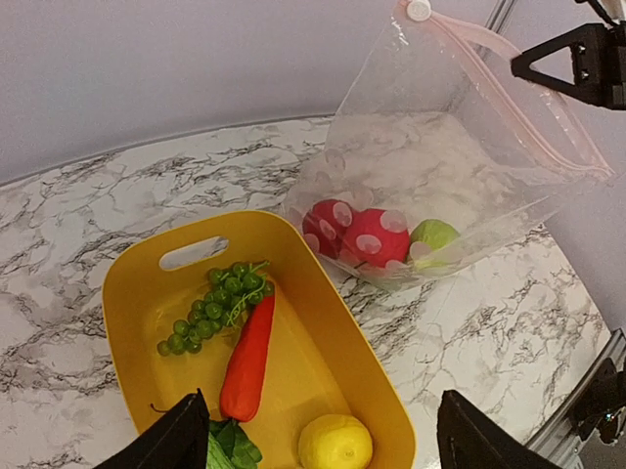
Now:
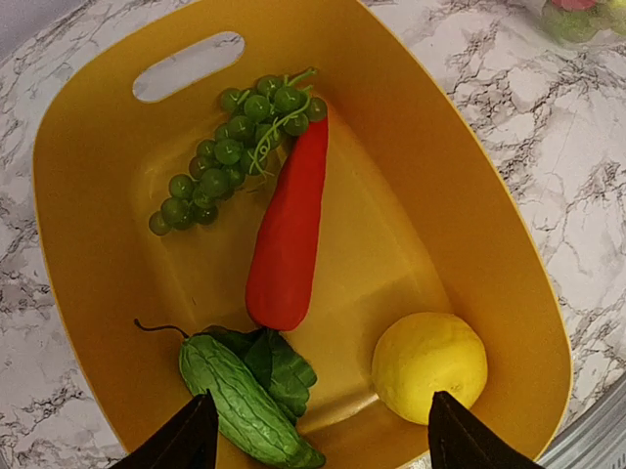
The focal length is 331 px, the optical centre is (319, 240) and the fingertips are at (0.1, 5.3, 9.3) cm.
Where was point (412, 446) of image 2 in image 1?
out of view
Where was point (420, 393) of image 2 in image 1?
[326, 457]
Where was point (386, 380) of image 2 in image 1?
[306, 451]
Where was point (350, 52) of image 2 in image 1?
[290, 257]
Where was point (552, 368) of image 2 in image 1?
[406, 444]
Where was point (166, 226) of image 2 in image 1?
[168, 350]
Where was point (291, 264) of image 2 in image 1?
[249, 382]
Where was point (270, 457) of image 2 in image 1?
out of view
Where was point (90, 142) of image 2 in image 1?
[128, 290]
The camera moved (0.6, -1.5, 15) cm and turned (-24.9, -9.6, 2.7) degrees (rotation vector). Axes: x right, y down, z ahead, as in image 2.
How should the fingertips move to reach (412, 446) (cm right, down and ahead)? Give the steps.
Same point in image 1: out of view, so can't triangulate
Depth by eye ≈ 17.9 cm
Right of the camera ≈ 6.0 cm
Down from the camera ≈ 13.2 cm
Offset = (right, down, depth) - fingertips = (6.0, 13.2, 17.9) - (0.1, 5.3, 9.3) = (5.9, 7.9, 8.6) cm
Between the fingers? no
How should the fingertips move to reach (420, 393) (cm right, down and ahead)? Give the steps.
Same point in image 1: (326, 457)
Lens distortion: too large to triangulate
Depth by eye ≈ 16.5 cm
Right of the camera ≈ 5.6 cm
Down from the camera ≈ 8.5 cm
Offset = (right, down, depth) - fingertips = (5.6, 8.5, 16.5) - (0.1, 5.3, 9.3) = (5.5, 3.2, 7.2) cm
Between the fingers? no
